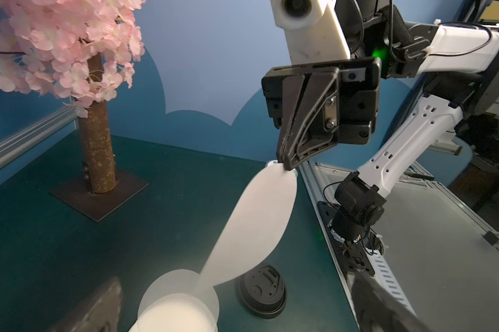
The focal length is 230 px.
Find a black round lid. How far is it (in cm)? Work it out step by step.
Pixel: (260, 285)
Edges: (243, 304), (283, 282)
Size in the image = √((283 - 243)² + (304 - 282)²) = 46 px
Real size ≈ 7.6 cm
Distance from the camera = focal length × real size / size in the image = 230 × 7.6 / 46 = 38.0 cm
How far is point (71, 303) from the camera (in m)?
0.32
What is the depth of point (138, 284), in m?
0.36
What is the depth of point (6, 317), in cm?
29.3
